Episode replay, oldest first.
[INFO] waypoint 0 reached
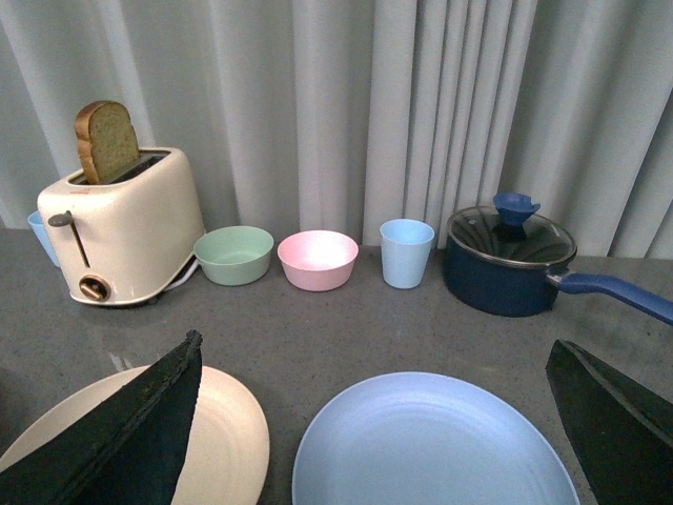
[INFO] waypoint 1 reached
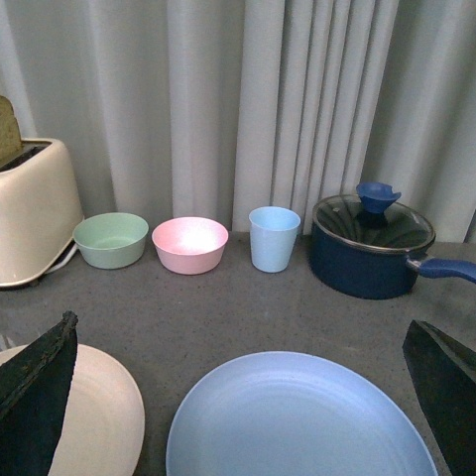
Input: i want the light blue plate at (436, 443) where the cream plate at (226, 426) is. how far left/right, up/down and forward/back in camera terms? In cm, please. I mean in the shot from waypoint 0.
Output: left 19.4 / up 1.3 / forward 0.6
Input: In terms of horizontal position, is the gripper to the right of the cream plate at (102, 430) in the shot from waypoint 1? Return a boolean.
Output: True
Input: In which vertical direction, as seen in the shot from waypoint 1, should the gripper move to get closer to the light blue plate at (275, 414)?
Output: down
